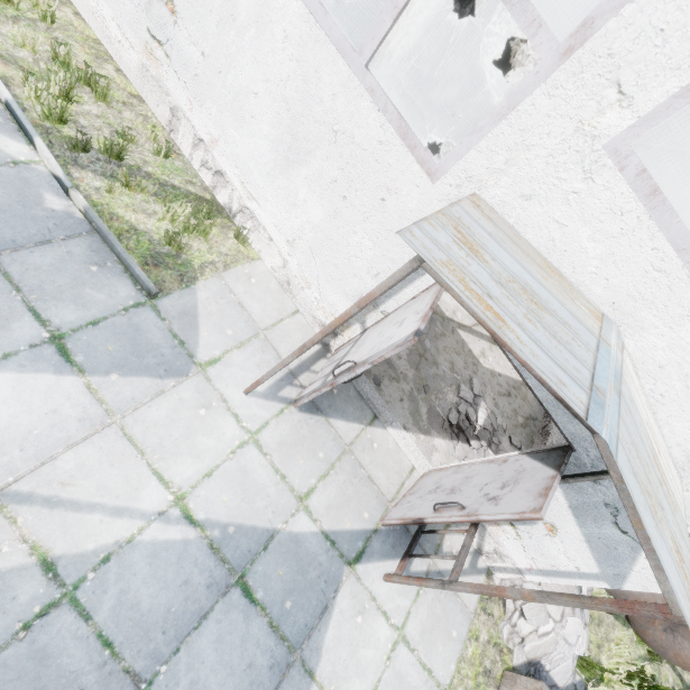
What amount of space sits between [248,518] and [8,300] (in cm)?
322

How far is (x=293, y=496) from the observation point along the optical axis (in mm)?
4284

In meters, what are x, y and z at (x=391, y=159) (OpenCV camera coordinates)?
(0.47, -1.89, 3.65)

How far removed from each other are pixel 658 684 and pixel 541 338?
30.1 feet

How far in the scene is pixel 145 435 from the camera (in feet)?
11.9

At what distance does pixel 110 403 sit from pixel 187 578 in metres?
1.84

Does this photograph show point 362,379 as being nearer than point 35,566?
No

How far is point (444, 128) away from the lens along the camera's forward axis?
12.4m

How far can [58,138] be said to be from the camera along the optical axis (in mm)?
4293

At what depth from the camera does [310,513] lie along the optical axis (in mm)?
4328

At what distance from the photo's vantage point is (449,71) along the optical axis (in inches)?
564

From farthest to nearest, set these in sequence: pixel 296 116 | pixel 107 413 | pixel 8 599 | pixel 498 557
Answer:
pixel 498 557, pixel 296 116, pixel 107 413, pixel 8 599

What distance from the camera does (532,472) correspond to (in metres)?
3.88

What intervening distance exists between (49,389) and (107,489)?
1073 millimetres

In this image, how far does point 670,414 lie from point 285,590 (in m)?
4.13

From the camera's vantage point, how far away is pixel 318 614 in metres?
3.94

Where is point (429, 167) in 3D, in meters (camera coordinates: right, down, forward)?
(0.82, -1.74, 3.52)

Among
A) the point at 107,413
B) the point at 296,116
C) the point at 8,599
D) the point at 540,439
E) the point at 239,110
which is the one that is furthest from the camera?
the point at 540,439

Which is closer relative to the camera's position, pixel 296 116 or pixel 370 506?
pixel 296 116

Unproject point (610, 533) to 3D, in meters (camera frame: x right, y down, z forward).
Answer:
(3.06, 2.17, 4.20)

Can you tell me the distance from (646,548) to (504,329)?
5.51ft

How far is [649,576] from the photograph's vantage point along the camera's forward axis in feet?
13.7

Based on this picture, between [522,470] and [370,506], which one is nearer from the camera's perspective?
[522,470]
